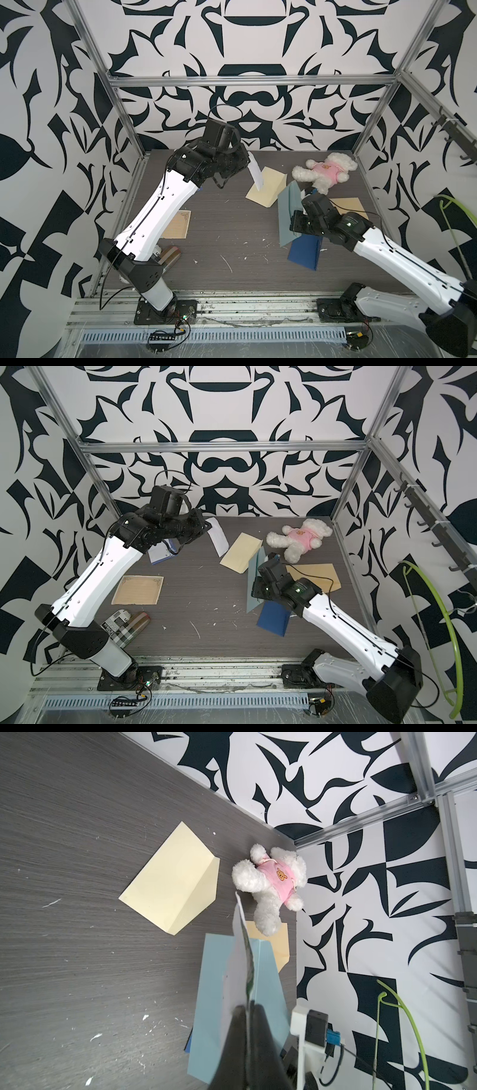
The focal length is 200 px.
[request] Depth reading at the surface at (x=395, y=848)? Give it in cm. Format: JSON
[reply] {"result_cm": 60.3}
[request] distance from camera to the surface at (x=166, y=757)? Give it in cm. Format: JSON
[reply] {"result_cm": 46.6}
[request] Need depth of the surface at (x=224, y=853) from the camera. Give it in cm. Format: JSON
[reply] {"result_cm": 55.2}
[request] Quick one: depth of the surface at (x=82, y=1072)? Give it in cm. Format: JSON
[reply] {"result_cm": 32.8}
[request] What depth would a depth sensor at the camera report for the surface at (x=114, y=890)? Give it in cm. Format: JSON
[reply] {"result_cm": 37.0}
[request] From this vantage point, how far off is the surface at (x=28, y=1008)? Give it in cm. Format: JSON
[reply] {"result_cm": 29.4}
